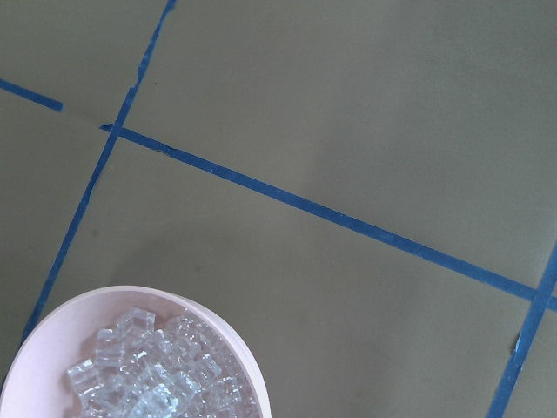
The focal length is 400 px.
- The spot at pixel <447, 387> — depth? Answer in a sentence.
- The spot at pixel <447, 387> appears at a camera distance of 0.310 m.
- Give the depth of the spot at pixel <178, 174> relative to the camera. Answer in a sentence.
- The distance between the lens and the spot at pixel <178, 174> is 0.383 m.
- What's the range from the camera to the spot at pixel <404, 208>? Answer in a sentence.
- Along the camera's viewing axis, the spot at pixel <404, 208> is 0.333 m out.
